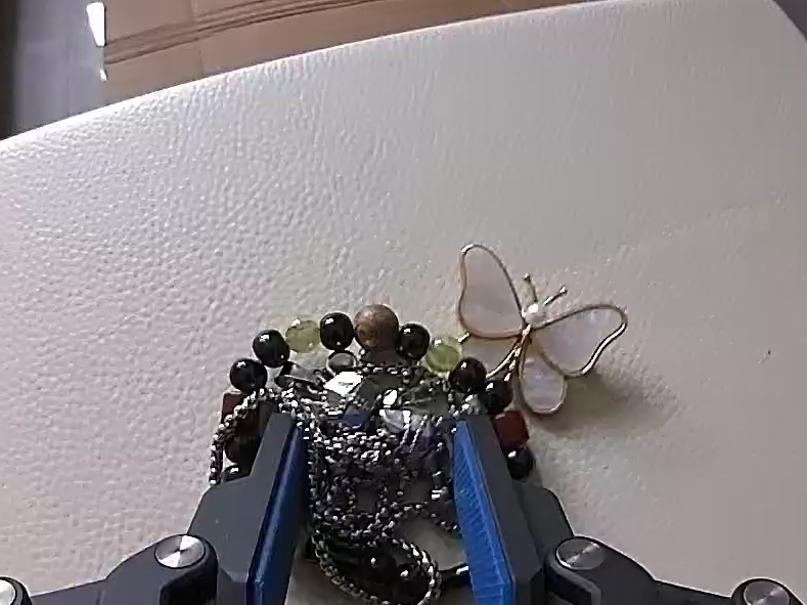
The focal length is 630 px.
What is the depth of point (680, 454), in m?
0.128
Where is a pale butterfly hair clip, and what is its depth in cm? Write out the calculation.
Location: (554, 346)
Endpoints: (457, 305), (593, 366)
Span in the image = √((593 − 457)² + (366 − 305)²) = 149 px
Real span ≈ 3.3 cm
Depth = focal length × real span / span in the image = 630 × 3.3 / 149 = 14.0 cm
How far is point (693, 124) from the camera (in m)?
0.167
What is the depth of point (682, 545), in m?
0.119
